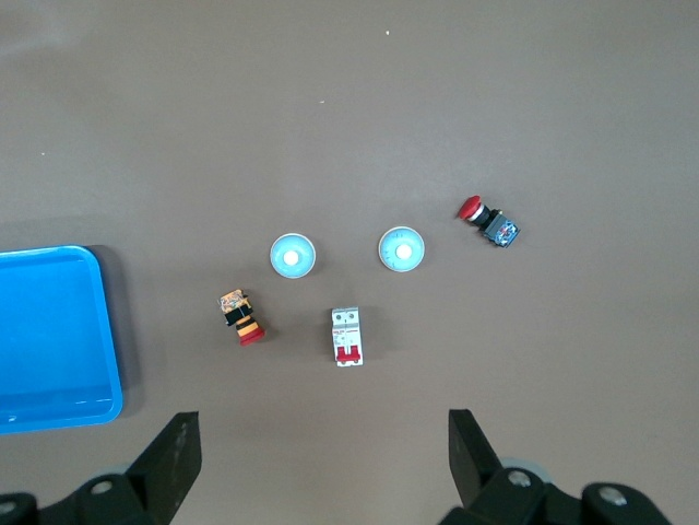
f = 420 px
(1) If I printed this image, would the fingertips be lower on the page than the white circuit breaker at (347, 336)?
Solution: Yes
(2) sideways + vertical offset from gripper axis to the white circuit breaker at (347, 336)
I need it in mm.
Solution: right: 9, down: 82
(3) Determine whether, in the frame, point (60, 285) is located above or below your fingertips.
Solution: Above
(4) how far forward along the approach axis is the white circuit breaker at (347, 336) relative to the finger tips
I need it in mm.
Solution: 393
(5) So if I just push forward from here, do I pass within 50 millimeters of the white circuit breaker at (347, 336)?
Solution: No
